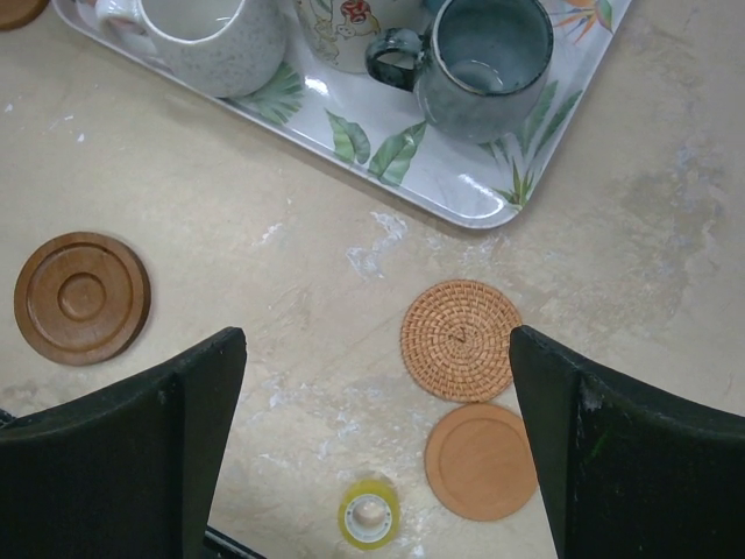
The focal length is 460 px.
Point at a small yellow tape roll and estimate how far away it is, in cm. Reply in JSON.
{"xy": [368, 497], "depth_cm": 35.6}
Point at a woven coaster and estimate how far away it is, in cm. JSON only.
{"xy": [456, 328], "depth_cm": 36.8}
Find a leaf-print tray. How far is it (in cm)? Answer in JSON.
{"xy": [355, 121], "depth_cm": 38.3}
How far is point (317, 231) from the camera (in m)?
0.382
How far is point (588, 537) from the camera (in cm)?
9.4
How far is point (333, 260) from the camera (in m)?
0.379
